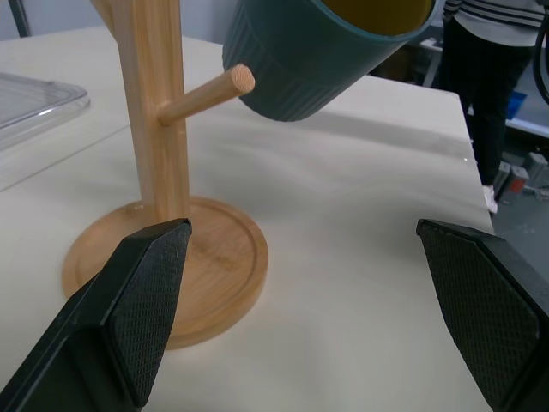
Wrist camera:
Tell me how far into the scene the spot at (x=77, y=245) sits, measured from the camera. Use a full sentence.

From where the picture was taken, the spot at (x=77, y=245) is about 213mm away.

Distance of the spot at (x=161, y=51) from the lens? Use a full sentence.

The estimated depth of the spot at (x=161, y=51) from the camera is 143mm.

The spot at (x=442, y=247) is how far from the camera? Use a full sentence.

Measured from the camera, the spot at (x=442, y=247) is 90mm away.

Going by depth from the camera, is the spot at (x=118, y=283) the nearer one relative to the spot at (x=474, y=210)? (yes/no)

yes

